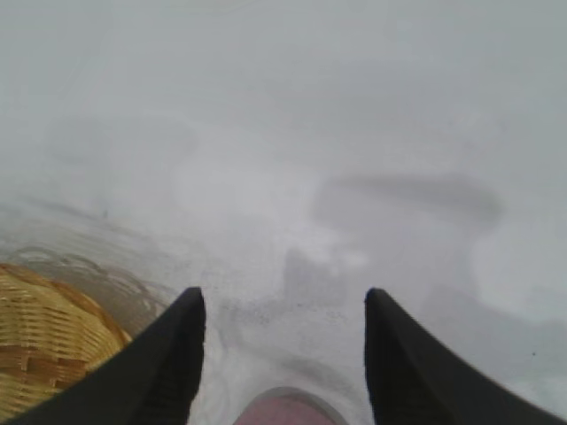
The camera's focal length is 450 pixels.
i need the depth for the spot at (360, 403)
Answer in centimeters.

21.2 cm

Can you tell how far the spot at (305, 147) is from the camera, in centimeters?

23.2 cm

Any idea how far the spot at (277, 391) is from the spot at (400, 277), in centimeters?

8.1 cm

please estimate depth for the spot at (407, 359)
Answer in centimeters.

8.8 cm

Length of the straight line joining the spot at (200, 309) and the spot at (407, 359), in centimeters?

5.1 cm

